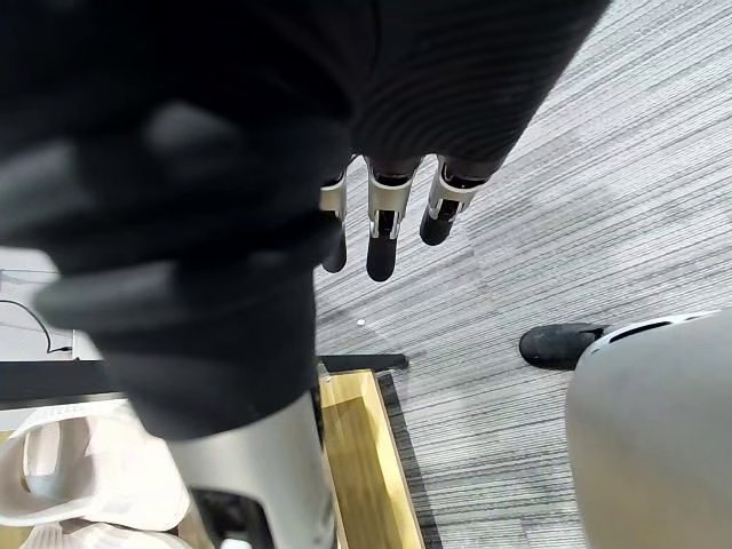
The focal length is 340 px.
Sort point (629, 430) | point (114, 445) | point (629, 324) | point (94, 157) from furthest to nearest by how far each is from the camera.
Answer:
point (629, 324) > point (114, 445) > point (629, 430) > point (94, 157)

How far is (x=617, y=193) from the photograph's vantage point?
49.0 centimetres

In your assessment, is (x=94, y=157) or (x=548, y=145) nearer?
(x=94, y=157)

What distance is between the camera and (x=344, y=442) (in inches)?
21.69

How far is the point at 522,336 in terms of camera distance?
52.8cm

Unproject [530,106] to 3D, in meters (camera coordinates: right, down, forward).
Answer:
(0.038, -0.039, 0.073)

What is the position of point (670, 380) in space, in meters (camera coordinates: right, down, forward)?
(0.101, 0.029, 0.108)

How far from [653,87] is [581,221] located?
0.704 ft

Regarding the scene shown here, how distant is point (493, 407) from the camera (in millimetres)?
538

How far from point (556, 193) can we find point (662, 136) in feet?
0.488

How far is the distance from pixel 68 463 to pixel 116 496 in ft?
0.209

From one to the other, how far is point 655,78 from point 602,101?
0.070 meters

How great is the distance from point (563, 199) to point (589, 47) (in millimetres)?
251

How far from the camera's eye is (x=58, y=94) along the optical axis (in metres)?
0.034

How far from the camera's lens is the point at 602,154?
0.505 m

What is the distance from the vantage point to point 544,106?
0.555 metres

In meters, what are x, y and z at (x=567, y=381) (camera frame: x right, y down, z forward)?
(0.308, 0.132, 0.493)

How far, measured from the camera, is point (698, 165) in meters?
0.447

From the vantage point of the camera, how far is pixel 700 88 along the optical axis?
0.455 metres

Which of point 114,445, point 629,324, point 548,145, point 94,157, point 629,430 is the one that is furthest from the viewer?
point 548,145

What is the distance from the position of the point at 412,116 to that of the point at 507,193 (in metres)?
0.566

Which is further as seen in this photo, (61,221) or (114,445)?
(114,445)

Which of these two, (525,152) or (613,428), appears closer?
(613,428)
